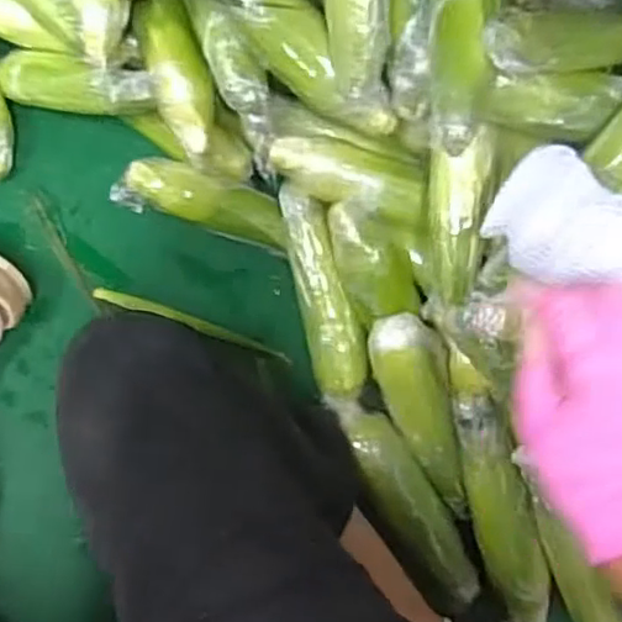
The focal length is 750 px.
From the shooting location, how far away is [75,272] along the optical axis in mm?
750

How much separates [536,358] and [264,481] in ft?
0.78

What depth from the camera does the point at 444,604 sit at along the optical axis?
0.69m

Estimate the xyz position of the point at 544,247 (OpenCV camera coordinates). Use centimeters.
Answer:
(16.2, -4.2, 55.9)

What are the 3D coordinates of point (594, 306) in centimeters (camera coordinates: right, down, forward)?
(14.3, 0.0, 40.7)

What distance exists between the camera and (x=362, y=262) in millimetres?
652

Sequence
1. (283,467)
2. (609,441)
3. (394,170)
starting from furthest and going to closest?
(394,170)
(283,467)
(609,441)

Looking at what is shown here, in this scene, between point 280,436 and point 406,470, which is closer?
point 280,436

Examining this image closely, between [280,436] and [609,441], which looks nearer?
[609,441]

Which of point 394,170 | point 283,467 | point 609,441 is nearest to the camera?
point 609,441

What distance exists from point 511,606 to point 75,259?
0.54m

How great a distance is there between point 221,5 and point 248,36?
3.3 centimetres

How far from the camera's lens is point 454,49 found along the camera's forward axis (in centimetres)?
52.8

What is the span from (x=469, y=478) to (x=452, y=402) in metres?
0.07

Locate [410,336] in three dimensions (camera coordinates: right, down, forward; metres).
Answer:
(0.082, 0.024, 0.655)

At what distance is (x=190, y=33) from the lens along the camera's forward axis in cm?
67.3

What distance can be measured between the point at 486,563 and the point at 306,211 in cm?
36.5

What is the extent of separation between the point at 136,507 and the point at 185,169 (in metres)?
0.35

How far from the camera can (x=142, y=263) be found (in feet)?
2.49

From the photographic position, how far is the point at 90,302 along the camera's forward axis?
74.5 cm

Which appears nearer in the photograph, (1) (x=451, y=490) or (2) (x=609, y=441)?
(2) (x=609, y=441)

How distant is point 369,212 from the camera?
0.67m

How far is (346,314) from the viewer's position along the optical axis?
700mm
